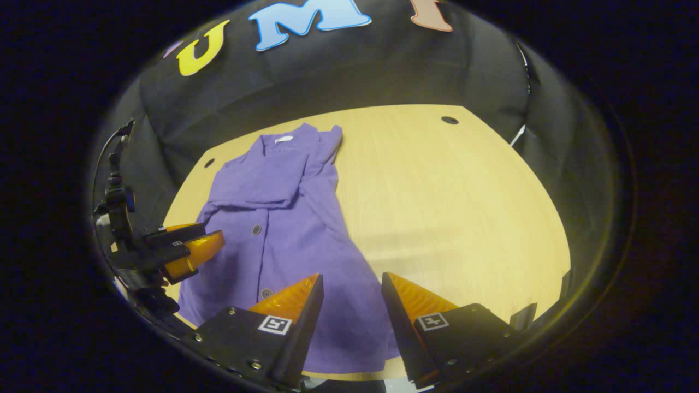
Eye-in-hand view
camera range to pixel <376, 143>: 40 cm
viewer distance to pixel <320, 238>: 25 cm
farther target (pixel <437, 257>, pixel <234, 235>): Pixel <234, 235>
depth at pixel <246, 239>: 26 cm
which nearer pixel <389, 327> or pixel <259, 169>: Pixel <389, 327>
